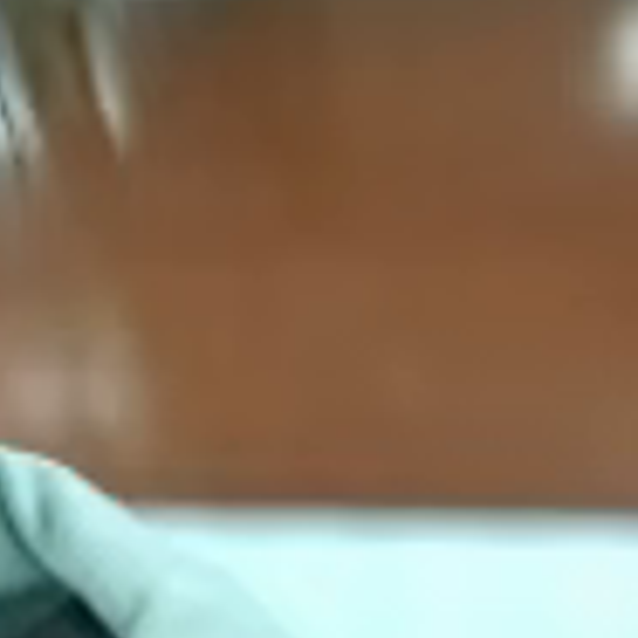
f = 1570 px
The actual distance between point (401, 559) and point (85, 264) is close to 36.7 cm.
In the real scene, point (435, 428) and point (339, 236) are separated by 21.2 cm, point to point.
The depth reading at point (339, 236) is 114.8 cm.
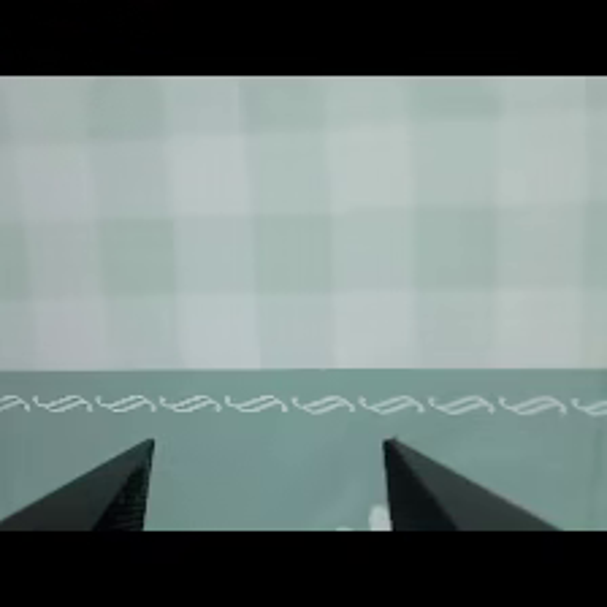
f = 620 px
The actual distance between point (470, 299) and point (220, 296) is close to 12.5 cm.
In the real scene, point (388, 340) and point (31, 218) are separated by 19.6 cm, point to point.
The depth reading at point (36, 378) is 33.9 cm.
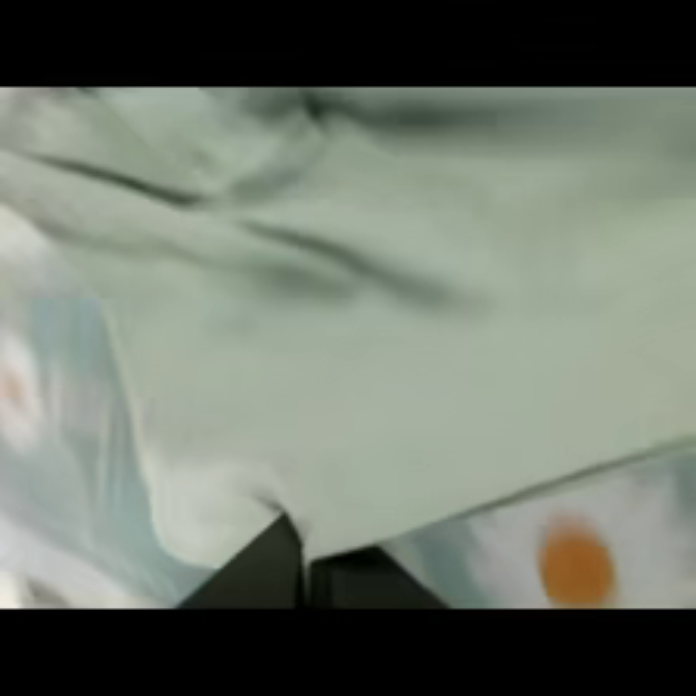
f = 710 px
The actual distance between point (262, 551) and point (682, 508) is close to 21.3 cm.
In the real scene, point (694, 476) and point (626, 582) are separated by 5.5 cm, point to point.
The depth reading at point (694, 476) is 29.0 cm.
